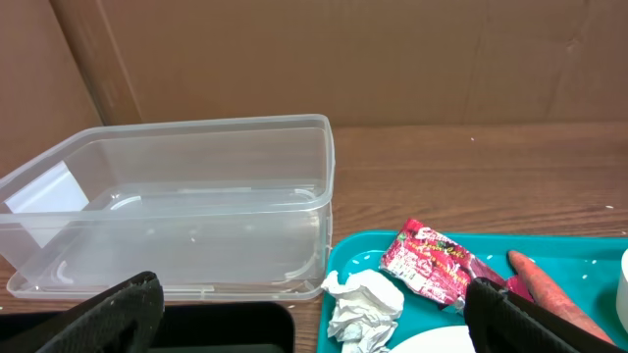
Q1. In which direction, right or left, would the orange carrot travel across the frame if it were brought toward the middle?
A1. left

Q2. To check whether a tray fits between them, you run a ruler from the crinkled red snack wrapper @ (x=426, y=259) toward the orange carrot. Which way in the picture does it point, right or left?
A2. right

